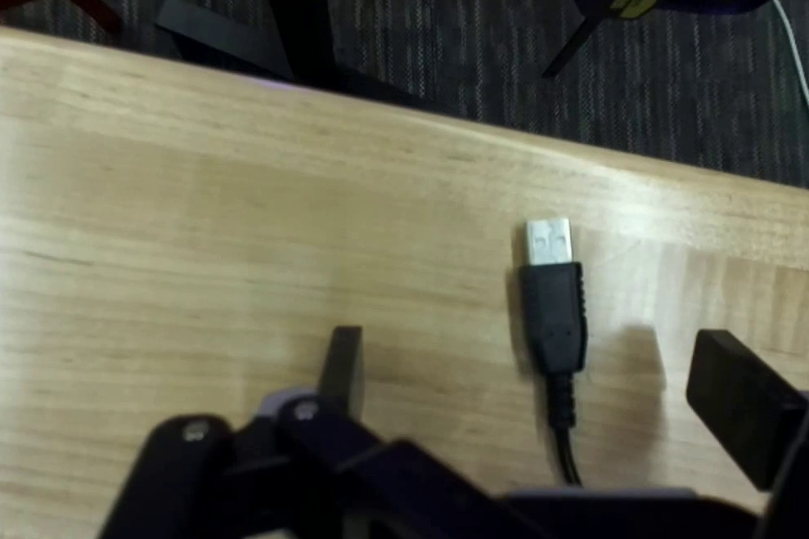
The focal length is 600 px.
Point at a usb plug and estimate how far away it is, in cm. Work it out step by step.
Pixel: (553, 312)
Endpoints: (528, 355), (586, 350)
Span in the image = √((586 − 528)² + (355 − 350)²) = 58 px
Physical span ≈ 1.5 cm
Distance from the camera = focal length × physical span ÷ span in the image = 600 × 1.5 ÷ 58 = 15.5 cm
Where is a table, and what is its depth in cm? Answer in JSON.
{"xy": [164, 260], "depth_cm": 16.1}
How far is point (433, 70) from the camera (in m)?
1.210
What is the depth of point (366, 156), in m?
0.167
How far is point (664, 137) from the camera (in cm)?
124.1
